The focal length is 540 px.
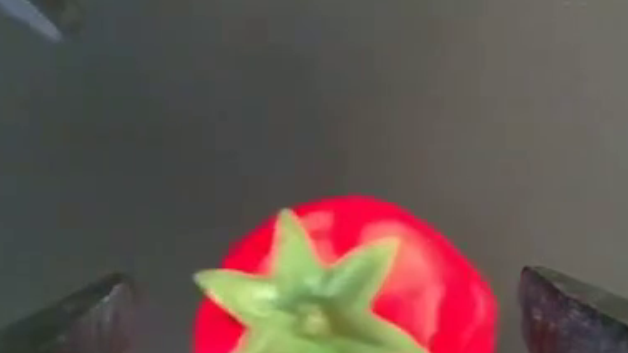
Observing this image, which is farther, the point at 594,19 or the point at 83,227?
the point at 83,227

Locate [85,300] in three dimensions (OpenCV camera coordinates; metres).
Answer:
(-0.038, 0.021, 0.086)

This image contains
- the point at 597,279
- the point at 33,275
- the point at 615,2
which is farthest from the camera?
the point at 33,275

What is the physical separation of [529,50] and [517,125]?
2.5 cm

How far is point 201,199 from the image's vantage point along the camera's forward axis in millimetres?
189

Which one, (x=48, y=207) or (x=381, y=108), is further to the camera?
(x=48, y=207)

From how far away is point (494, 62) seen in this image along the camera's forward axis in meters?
0.179

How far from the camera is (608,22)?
174mm

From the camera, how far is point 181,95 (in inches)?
8.07

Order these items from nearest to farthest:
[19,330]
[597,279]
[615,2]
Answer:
[19,330] → [597,279] → [615,2]

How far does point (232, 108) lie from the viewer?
0.648 ft

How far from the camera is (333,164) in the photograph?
18.1 cm

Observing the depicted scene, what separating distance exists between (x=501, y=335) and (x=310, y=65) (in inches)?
4.28

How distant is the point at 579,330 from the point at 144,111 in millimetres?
170

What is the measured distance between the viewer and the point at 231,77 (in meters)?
0.202

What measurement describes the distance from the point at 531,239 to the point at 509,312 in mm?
22

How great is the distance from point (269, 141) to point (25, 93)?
0.118m

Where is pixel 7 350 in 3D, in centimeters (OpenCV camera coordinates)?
(-4.2, 2.4, 6.8)

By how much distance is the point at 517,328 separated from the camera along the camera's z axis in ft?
0.502

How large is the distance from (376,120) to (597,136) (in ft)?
0.213

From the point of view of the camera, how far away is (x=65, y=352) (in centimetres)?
7.3

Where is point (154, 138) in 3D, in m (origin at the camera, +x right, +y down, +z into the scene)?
(-0.061, -0.015, 0.202)

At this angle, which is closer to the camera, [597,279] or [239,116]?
[597,279]
